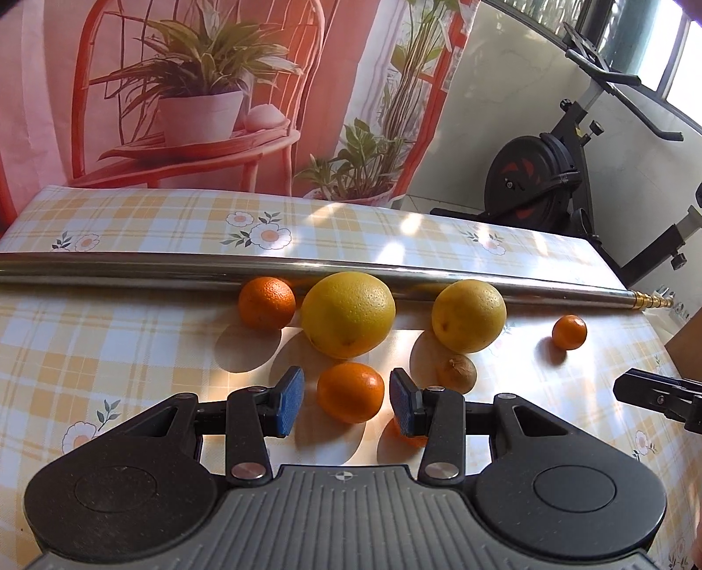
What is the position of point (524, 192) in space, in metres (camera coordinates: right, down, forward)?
(0.685, -0.400, 1.077)

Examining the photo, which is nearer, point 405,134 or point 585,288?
point 585,288

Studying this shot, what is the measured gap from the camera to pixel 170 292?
0.220 metres

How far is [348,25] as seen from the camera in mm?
443

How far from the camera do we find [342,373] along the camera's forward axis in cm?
17.8

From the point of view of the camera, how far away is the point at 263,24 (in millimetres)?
355

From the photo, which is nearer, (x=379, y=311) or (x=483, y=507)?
(x=483, y=507)

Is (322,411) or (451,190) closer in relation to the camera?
(322,411)

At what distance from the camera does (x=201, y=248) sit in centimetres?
26.1

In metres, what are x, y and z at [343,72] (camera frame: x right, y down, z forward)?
(-0.003, -0.437, 0.531)

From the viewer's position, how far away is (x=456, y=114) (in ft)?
3.807

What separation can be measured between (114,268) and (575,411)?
1.295 ft

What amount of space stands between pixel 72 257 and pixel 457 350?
0.302 m

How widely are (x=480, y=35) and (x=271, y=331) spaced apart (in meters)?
1.374

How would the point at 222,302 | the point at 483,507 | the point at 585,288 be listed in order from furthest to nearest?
the point at 585,288
the point at 222,302
the point at 483,507

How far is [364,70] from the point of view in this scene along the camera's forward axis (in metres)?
0.556

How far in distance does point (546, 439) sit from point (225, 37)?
0.535 metres

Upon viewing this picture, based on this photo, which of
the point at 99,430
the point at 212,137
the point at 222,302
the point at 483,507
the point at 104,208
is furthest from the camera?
the point at 212,137

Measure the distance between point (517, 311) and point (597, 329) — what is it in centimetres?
14.2

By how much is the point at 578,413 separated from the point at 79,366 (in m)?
0.396

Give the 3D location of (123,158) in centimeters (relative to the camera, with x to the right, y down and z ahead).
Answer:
(-32.2, -20.2, 36.9)

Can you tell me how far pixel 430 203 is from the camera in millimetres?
1453

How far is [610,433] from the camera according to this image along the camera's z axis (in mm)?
216
